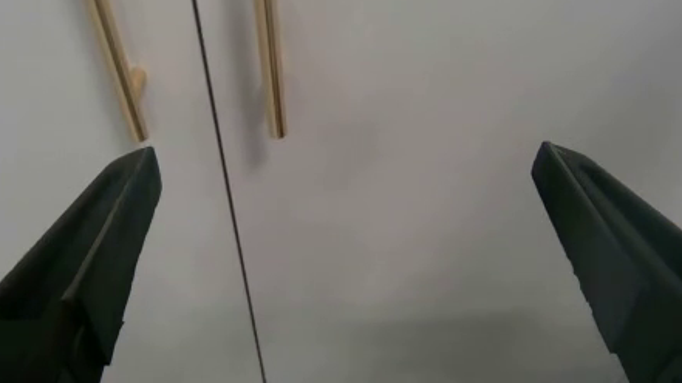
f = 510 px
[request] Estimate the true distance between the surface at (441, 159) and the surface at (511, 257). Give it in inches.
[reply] 5.4
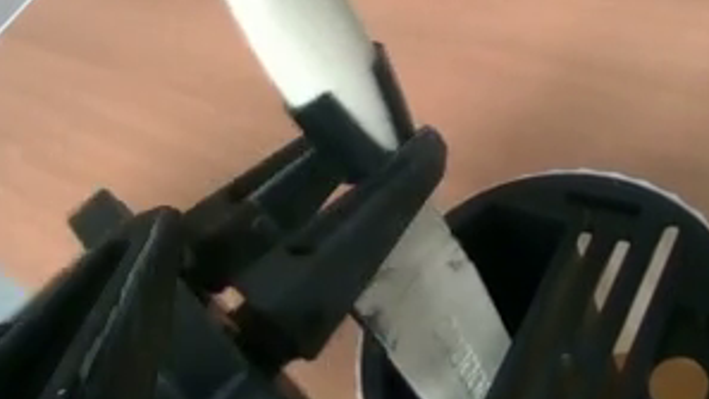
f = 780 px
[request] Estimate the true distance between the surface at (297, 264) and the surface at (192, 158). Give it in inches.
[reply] 22.7
